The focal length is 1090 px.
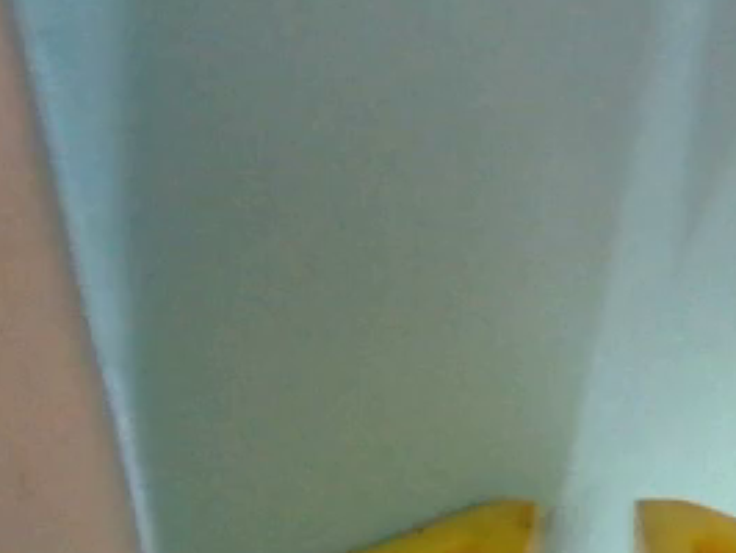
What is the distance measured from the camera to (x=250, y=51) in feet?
0.228

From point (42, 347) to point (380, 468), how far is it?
2.8 cm

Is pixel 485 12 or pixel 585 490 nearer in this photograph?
pixel 485 12

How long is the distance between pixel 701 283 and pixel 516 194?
0.025 m

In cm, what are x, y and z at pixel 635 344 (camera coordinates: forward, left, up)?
(9.5, -2.4, -0.6)

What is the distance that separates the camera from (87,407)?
0.072 m

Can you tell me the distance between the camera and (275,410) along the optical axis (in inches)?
3.13

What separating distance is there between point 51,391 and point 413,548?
0.029 meters

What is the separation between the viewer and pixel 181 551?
0.079 metres

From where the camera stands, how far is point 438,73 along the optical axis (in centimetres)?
7.7

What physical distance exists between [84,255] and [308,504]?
2.6cm

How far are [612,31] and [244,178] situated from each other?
0.033 m

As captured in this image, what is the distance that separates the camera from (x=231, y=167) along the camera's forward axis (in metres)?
0.072

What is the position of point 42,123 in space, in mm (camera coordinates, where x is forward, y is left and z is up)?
(64, 18, 9)

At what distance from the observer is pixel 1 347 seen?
0.223 ft

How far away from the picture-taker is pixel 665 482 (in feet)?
0.340

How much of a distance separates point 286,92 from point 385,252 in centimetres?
1.4

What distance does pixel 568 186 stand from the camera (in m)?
0.086

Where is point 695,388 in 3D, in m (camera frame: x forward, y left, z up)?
(0.102, -0.031, -0.011)

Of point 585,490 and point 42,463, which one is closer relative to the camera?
point 42,463
